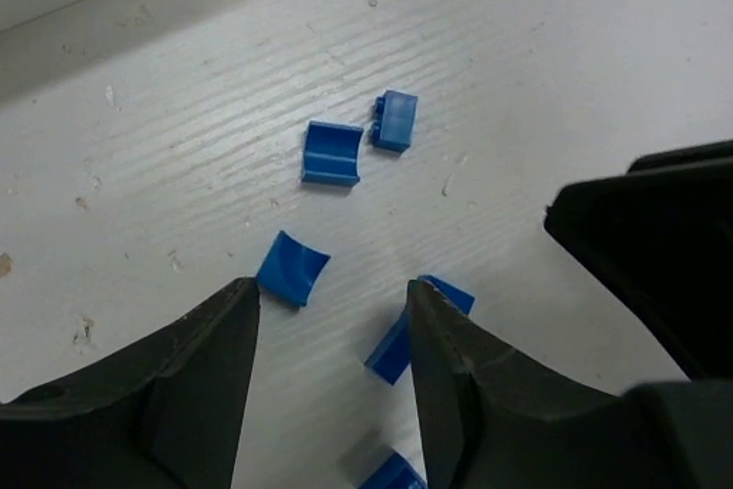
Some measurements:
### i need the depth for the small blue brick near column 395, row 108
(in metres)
0.166

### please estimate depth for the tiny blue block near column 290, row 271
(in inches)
6.0

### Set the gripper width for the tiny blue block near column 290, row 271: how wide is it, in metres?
0.015

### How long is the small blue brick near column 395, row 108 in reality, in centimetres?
1.7

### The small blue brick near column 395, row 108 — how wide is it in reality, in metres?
0.012

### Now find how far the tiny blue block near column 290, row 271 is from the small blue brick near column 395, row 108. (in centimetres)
5.7

